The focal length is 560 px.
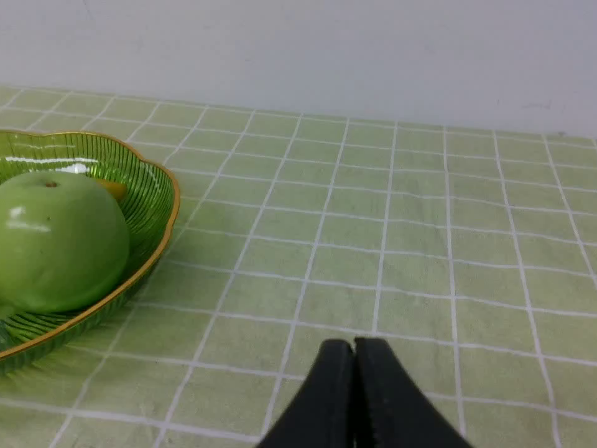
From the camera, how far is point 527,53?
1.668 ft

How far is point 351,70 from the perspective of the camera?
54.5cm

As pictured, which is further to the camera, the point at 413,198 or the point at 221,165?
the point at 221,165

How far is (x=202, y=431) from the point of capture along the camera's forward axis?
0.882ft

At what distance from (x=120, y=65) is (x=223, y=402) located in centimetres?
41.3

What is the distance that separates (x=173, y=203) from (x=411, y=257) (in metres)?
0.160

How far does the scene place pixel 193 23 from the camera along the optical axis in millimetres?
543

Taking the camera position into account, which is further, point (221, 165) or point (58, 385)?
point (221, 165)

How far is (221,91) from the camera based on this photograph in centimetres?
58.2

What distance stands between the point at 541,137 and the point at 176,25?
0.368m

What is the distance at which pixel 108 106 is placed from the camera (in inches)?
22.76

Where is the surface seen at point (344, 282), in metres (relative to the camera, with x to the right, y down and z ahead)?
(0.030, 0.038, 0.358)

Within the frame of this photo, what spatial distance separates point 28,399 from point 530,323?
276mm

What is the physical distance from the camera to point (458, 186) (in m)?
0.463

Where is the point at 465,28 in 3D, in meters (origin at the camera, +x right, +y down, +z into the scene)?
(0.150, -0.176, 0.504)

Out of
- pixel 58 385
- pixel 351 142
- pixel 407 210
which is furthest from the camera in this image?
pixel 351 142

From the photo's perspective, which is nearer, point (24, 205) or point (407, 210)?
point (24, 205)

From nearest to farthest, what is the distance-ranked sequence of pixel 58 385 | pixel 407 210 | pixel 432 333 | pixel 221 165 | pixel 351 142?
1. pixel 58 385
2. pixel 432 333
3. pixel 407 210
4. pixel 221 165
5. pixel 351 142

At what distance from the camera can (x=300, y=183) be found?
1.514ft

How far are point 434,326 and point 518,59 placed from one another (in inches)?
12.12

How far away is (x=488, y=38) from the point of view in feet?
1.660

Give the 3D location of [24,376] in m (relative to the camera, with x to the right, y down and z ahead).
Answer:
(-0.137, 0.077, 0.293)

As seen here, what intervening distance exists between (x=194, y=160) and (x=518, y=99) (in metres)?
0.312
